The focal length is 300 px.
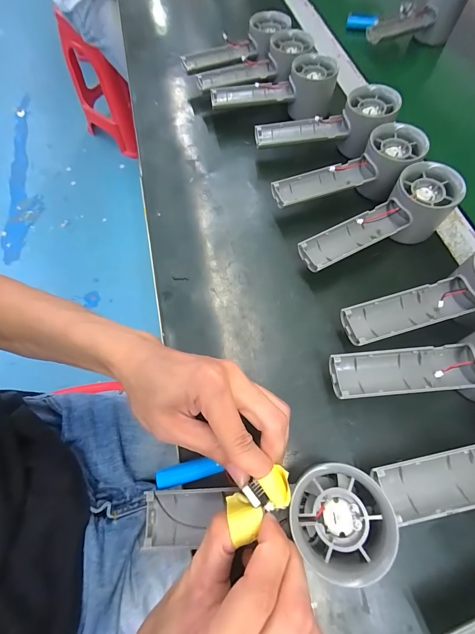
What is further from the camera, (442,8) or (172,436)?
(442,8)

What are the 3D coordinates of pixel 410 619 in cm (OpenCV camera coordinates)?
(11.3, 19.6, 19.6)

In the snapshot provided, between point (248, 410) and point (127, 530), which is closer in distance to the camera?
point (248, 410)

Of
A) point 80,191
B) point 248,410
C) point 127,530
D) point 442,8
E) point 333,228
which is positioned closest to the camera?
point 248,410

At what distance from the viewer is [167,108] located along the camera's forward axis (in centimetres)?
41.1

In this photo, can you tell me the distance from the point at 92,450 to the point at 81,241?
3.639 ft

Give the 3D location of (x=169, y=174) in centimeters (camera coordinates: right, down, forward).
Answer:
(-8.4, -17.6, 36.8)

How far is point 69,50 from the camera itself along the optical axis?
1051 mm

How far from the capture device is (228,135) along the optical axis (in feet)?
1.320

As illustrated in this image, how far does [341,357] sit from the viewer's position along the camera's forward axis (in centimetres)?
23.9

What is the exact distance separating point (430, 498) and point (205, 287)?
0.243 m

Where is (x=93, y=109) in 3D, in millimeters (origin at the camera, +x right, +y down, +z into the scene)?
(-585, -844, 1211)

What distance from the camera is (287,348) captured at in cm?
27.0

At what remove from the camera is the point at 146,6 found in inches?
21.30

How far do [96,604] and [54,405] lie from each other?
218 mm

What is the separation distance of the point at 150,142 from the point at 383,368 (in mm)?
392

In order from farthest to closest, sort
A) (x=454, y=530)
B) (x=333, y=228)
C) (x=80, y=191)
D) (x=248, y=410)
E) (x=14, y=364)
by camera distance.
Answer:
(x=80, y=191)
(x=14, y=364)
(x=333, y=228)
(x=454, y=530)
(x=248, y=410)

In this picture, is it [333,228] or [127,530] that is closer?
[333,228]

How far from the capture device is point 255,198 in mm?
349

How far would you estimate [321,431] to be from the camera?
24.1cm

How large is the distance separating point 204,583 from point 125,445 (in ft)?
0.831

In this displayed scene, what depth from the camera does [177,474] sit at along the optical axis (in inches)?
8.79

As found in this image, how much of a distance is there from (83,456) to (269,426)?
287 mm
